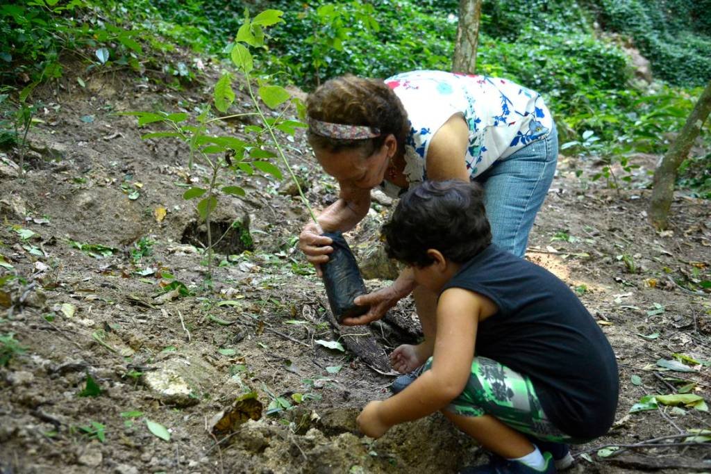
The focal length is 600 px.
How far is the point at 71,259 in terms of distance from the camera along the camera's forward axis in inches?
112

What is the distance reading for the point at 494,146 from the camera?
94.4 inches

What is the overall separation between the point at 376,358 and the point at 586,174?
5.35 metres

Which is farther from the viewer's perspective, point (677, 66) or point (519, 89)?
point (677, 66)

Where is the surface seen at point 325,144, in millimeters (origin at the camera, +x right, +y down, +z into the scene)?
(-105, -323, 2094)

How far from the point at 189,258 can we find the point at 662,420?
236 centimetres

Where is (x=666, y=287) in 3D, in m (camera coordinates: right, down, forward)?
(2.06, 0.33, 3.97)

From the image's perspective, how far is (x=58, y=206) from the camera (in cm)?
343

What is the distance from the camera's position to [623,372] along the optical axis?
8.45 feet

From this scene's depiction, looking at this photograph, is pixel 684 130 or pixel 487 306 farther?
pixel 684 130

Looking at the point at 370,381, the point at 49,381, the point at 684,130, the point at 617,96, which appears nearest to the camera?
the point at 49,381

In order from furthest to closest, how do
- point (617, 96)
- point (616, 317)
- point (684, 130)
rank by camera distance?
point (617, 96) > point (684, 130) > point (616, 317)

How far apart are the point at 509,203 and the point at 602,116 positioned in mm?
6468

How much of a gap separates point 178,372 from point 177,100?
3334mm

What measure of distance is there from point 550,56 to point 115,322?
11.4 meters

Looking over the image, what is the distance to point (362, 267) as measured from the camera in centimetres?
371

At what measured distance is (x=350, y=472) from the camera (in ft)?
6.18

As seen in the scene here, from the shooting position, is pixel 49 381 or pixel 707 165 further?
pixel 707 165

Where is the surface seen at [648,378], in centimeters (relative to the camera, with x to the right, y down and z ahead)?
(123, 59, 252)

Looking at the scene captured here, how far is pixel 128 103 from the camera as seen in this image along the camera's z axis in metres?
4.54

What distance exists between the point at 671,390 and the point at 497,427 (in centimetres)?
102

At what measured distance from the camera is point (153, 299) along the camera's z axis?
2.62 m

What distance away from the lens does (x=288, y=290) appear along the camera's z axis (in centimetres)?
308
